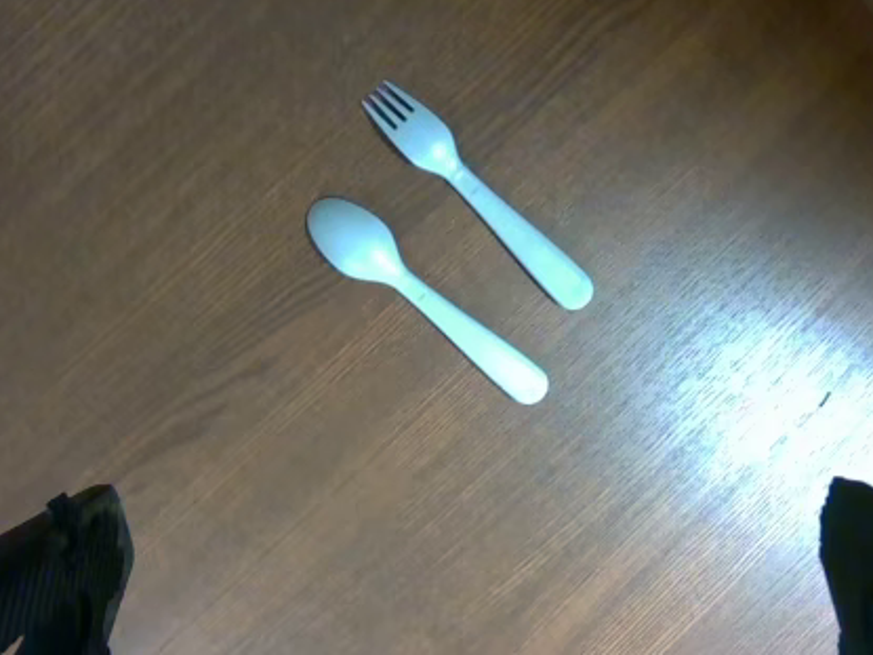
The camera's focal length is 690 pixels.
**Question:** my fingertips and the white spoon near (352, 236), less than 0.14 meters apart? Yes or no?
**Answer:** no

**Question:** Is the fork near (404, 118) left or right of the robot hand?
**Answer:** left

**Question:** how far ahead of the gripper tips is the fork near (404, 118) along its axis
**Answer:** 28 centimeters

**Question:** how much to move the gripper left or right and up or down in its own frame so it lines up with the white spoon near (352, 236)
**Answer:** left: 6 centimeters, down: 6 centimeters

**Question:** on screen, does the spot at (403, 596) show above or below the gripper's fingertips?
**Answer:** below

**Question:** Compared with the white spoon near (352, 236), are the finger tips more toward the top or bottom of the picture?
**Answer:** bottom

